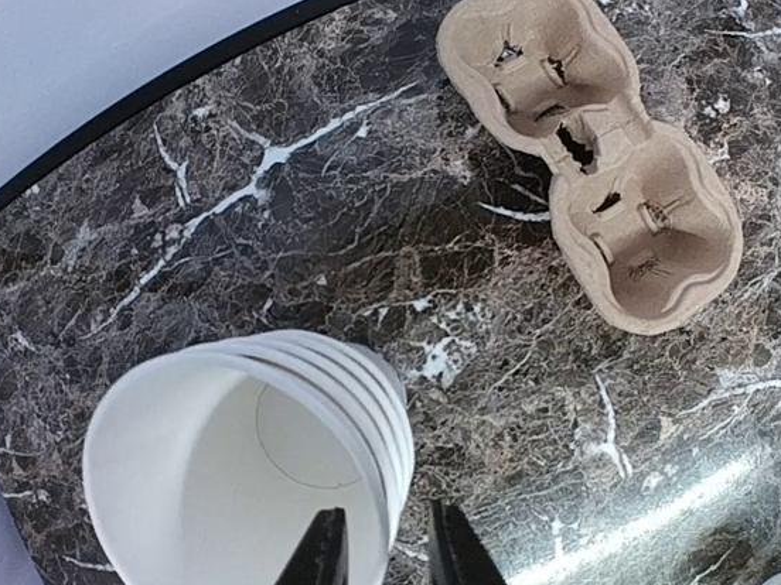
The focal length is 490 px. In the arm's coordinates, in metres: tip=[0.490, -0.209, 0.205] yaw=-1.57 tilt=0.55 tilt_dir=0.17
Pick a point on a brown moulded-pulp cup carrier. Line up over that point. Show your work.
Brown moulded-pulp cup carrier: pixel (545, 71)
Going straight down, the gripper lands at: (419, 402)
Error right in the image ≈ 0.087 m
Error up in the image ≈ 0.201 m
Image right, in the arm's axes = (cos(yaw), sin(yaw)) = (cos(-1.57), sin(-1.57)) = (0.001, -1.000)
Image up, in the arm's axes = (-sin(yaw), cos(yaw)) = (1.000, 0.001)
Move = error right * image right + error up * image up = 0.087 * (0.001, -1.000) + 0.201 * (1.000, 0.001) = (0.201, -0.087) m
Goal = tip + move = (0.490, -0.209) + (0.201, -0.087) = (0.691, -0.296) m
Distance to move = sqrt(0.201^2 + (-0.087)^2) = 0.219 m
Lined up before the move (within 0.02 m)? 0.219 >= 0.02, so no
